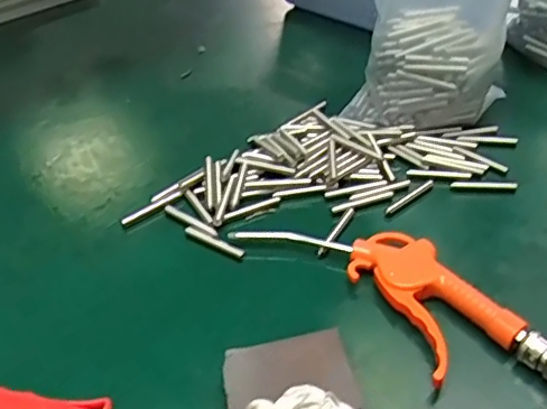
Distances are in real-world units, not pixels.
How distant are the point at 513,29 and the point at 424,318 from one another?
0.444 meters

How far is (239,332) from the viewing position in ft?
1.725

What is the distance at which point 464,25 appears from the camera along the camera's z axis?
0.603 m

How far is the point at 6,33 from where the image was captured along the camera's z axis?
2.987 feet

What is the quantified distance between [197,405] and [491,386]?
197 mm

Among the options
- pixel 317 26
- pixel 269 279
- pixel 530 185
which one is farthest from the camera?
pixel 317 26

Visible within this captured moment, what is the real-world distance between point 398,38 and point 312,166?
15.0 cm

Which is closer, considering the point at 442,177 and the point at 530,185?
the point at 442,177

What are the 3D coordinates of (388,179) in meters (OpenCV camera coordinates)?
(0.106, -0.023, 0.575)

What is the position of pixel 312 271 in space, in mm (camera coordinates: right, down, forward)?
(32, 54, 510)

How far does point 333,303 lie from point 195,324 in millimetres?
123

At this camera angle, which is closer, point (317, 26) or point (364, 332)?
point (364, 332)

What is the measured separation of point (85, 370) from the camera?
0.534 metres

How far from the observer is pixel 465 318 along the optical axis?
44.9 centimetres

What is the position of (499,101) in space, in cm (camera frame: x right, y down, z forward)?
(25.3, -11.6, 69.0)

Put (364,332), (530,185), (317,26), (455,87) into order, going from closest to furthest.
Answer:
1. (364,332)
2. (455,87)
3. (530,185)
4. (317,26)

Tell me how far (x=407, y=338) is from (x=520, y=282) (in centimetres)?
10.4

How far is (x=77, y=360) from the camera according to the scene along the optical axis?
536mm

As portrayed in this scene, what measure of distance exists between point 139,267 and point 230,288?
0.081 meters

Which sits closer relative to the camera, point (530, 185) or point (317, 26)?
point (530, 185)

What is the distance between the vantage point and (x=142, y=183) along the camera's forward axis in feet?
1.993

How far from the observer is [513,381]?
0.415 m

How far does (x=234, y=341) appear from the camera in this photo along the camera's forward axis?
524 millimetres
